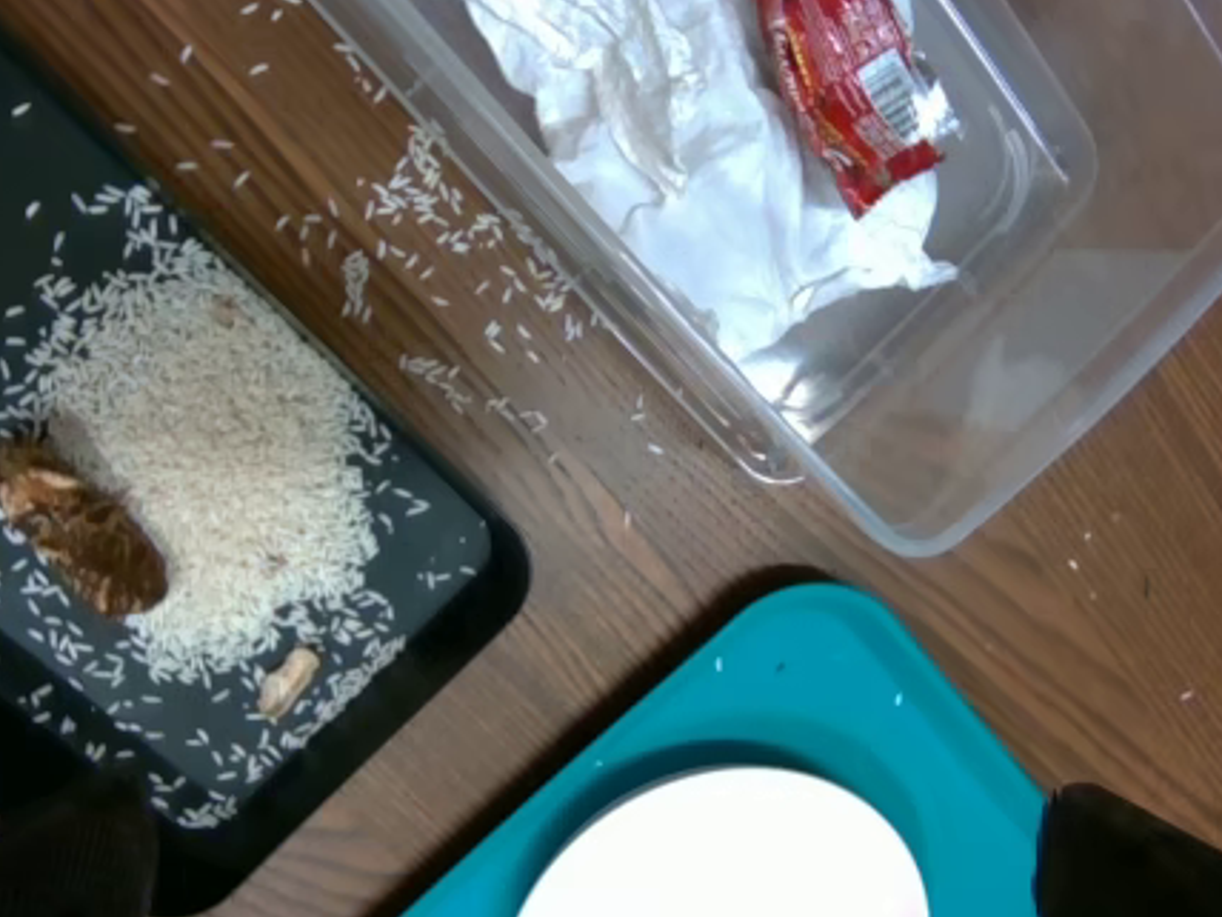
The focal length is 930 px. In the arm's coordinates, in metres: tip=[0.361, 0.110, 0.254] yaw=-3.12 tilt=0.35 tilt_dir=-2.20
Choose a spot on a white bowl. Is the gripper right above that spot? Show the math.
White bowl: pixel (732, 892)
Going straight down, the gripper lands at: (450, 464)
Offset right in the picture ≈ 0.115 m
Offset up in the picture ≈ -0.188 m
Picture right, in the arm's axes = (cos(yaw), sin(yaw)) = (cos(-3.12), sin(-3.12)) = (-1.000, -0.022)
Picture up, in the arm's axes = (-sin(yaw), cos(yaw)) = (0.022, -1.000)
Move = offset right × picture right + offset up × picture up = 0.115 × (-1.000, -0.022) + (-0.188) × (0.022, -1.000) = (-0.119, 0.185) m
Target = tip + move = (0.361, 0.110) + (-0.119, 0.185) = (0.242, 0.295) m
Length of the move = √((-0.119)² + 0.185²) = 0.220 m
Lined up (within 0.02 m)? 0.220 ≥ 0.02, so no
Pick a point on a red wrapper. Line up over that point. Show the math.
Red wrapper: pixel (866, 101)
Going straight down, the gripper lands at: (450, 464)
Offset right in the picture ≈ 0.144 m
Offset up in the picture ≈ 0.128 m
Picture right, in the arm's axes = (cos(yaw), sin(yaw)) = (cos(-3.12), sin(-3.12)) = (-1.000, -0.022)
Picture up, in the arm's axes = (-sin(yaw), cos(yaw)) = (0.022, -1.000)
Move = offset right × picture right + offset up × picture up = 0.144 × (-1.000, -0.022) + 0.128 × (0.022, -1.000) = (-0.141, -0.131) m
Target = tip + move = (0.361, 0.110) + (-0.141, -0.131) = (0.220, -0.021) m
Length of the move = √((-0.141)² + (-0.131)²) = 0.192 m
Lined up before the move (within 0.02 m)? 0.192 ≥ 0.02, so no
